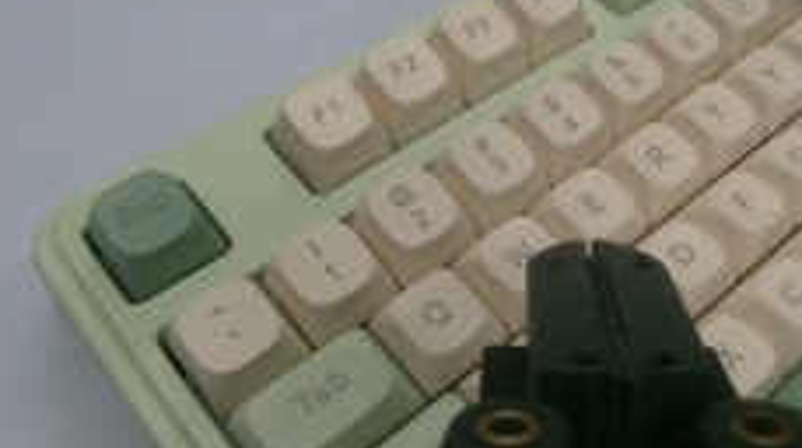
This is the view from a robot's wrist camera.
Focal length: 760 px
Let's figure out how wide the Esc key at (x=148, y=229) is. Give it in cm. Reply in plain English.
For the Esc key at (x=148, y=229), the width is 1.9 cm.
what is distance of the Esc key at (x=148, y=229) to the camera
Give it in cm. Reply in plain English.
In camera coordinates, the Esc key at (x=148, y=229) has a depth of 12.9 cm.
